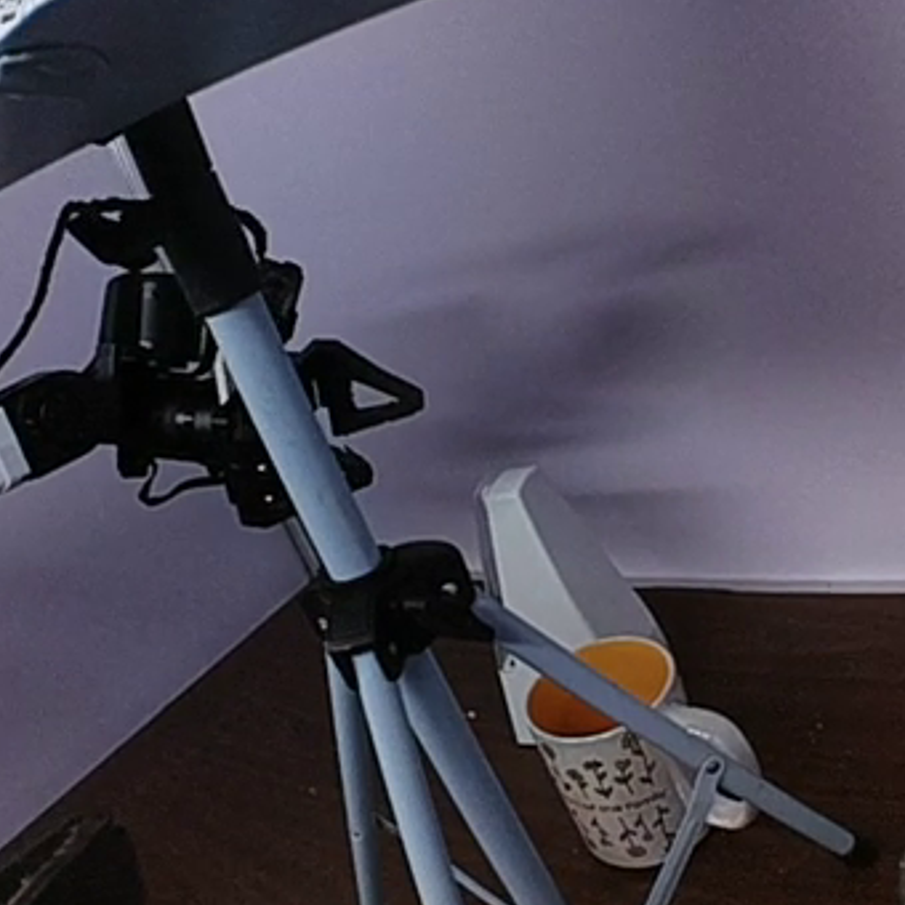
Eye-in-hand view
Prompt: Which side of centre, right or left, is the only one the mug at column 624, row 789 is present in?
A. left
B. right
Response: B. right

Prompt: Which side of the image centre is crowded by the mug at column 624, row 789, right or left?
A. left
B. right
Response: B. right

